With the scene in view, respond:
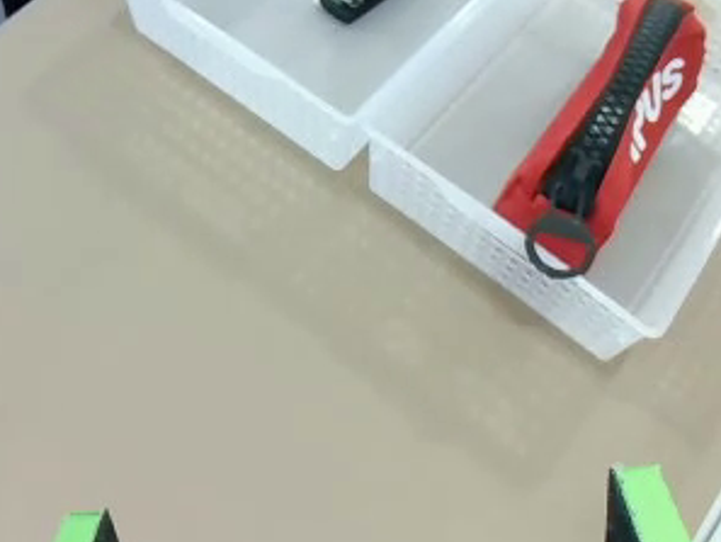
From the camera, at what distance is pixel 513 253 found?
1.693ft

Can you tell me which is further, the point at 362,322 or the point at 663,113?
the point at 663,113

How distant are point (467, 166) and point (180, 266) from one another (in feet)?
0.67

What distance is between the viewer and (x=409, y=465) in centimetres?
50.6

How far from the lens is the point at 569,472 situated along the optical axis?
1.688 ft

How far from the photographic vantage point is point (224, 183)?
57.4cm

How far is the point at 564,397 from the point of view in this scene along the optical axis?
0.54 metres

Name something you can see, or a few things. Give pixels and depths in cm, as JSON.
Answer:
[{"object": "pouch", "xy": [612, 125], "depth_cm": 50.5}]

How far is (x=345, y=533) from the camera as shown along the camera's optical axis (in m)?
0.48

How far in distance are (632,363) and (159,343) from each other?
0.30 meters

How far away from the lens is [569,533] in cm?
49.8

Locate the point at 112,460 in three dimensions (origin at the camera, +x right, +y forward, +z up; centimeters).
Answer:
(-14.1, 48.6, -11.0)

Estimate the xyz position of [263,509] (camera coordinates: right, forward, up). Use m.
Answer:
(-0.054, 0.485, -0.135)

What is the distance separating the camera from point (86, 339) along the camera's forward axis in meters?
0.52

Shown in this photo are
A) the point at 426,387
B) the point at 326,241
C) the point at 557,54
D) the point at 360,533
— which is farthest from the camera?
the point at 557,54

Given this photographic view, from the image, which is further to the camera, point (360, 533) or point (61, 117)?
point (61, 117)

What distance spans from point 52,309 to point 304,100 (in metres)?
0.20

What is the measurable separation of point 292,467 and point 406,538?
0.253 ft
